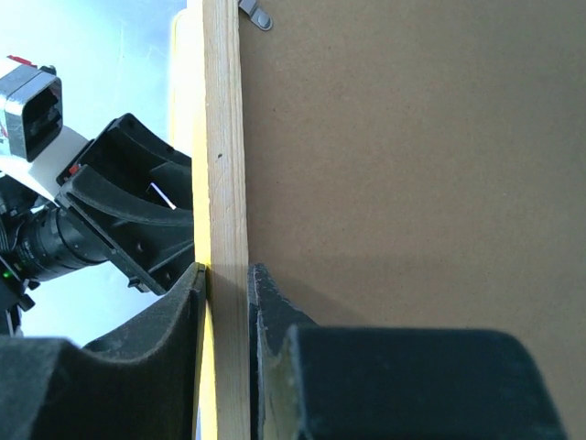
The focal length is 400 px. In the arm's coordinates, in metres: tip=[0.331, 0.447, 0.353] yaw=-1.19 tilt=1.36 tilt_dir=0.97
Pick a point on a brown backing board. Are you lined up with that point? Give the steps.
Brown backing board: pixel (439, 109)
Spot straight below the gripper: (339, 268)
Offset right in the image ~ 0.002 m
Offset up in the image ~ 0.077 m
Image right, in the arm's axes = (cos(yaw), sin(yaw)) = (cos(-1.19), sin(-1.19)) = (0.372, -0.928)
Image up, in the arm's axes = (-sin(yaw), cos(yaw)) = (0.928, 0.372)
Move = offset right * image right + offset up * image up = 0.002 * (0.372, -0.928) + 0.077 * (0.928, 0.372) = (0.072, 0.027) m
New position = tip + move = (0.331, 0.447) + (0.072, 0.027) = (0.403, 0.474) m
Length of the move = sqrt(0.072**2 + 0.027**2) = 0.077 m
Lined up (within 0.02 m)? 0.077 >= 0.02, so no
